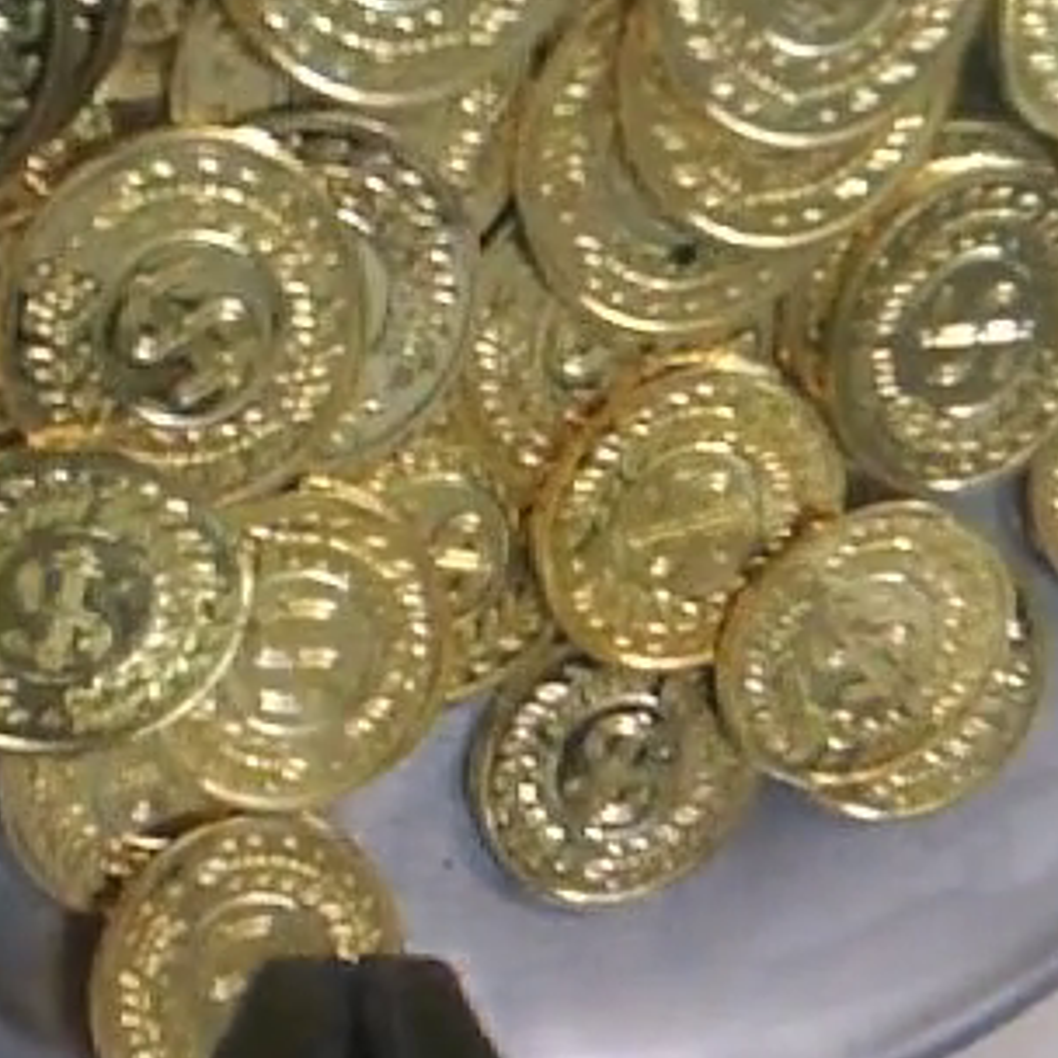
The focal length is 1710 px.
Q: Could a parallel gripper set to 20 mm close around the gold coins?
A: no
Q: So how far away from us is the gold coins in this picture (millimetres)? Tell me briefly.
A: Around 178 mm.
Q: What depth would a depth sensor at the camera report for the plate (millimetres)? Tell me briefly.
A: Depth: 205 mm.
